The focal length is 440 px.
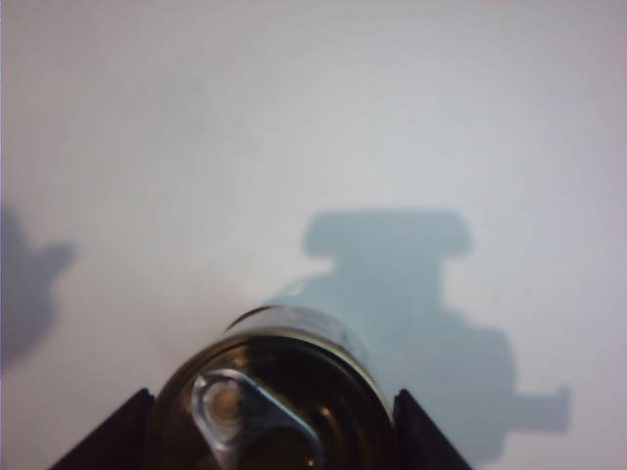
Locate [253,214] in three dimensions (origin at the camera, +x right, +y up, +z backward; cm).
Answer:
(-3.8, 1.1, -25.7)

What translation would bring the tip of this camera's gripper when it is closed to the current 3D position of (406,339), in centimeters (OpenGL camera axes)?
(5.4, -1.8, -13.5)

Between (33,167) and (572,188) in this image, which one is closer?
(572,188)

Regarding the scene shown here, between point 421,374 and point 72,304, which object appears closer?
point 421,374

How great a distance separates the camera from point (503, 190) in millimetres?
243

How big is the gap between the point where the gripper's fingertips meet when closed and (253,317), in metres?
0.141

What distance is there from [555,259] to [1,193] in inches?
12.91

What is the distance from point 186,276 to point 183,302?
14 mm

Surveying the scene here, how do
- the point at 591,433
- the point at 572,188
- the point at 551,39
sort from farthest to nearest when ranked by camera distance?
the point at 551,39 > the point at 572,188 > the point at 591,433

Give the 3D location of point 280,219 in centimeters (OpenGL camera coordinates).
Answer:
(-2.2, 0.8, -25.4)

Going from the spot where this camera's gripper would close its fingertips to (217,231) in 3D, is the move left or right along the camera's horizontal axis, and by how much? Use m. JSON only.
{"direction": "left", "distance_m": 0.050}

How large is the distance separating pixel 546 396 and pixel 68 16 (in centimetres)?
37.5

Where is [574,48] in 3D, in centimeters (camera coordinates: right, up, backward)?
(14.7, 10.7, -25.7)

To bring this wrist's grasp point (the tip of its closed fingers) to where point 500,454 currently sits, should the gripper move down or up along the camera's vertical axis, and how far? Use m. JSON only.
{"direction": "down", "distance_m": 0.069}

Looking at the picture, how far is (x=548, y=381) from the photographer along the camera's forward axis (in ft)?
0.718

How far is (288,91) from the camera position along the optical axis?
0.273 metres

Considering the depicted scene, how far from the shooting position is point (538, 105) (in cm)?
25.2

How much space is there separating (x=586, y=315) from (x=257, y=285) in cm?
17.0

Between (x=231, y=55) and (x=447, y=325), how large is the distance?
0.208 meters

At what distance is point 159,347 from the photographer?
0.806 feet

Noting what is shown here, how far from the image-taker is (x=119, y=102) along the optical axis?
0.286m

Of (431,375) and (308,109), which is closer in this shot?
(431,375)

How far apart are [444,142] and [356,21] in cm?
9.7

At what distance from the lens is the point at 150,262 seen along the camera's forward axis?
25.8 centimetres

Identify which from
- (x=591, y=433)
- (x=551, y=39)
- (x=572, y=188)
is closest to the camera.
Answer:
(x=591, y=433)

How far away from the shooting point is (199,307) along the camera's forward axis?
248 mm

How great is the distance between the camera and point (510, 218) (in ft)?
0.784
